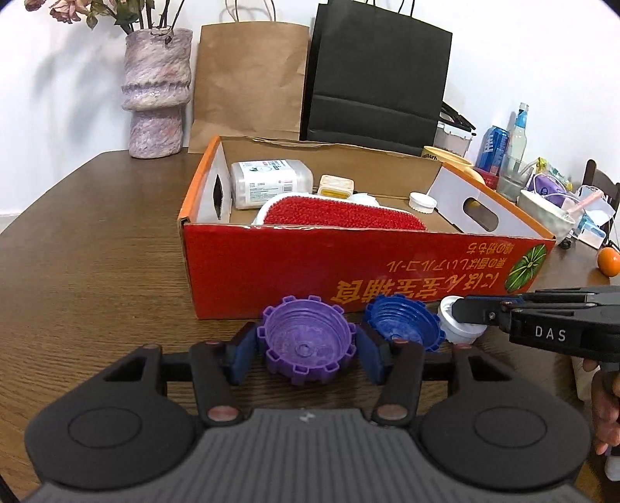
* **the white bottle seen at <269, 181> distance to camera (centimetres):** 29.1
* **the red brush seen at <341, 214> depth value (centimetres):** 18.3
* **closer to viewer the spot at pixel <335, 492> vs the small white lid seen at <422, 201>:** spot at pixel <335, 492>
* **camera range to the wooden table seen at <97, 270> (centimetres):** 19.5
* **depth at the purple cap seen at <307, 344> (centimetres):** 14.9
